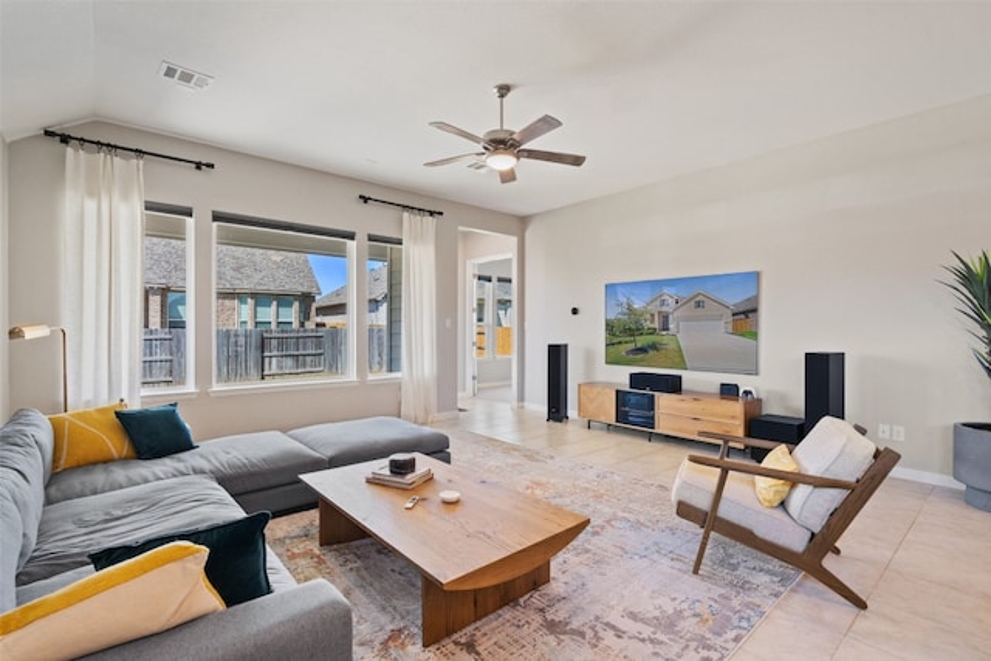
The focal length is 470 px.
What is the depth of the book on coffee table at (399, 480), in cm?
261.9
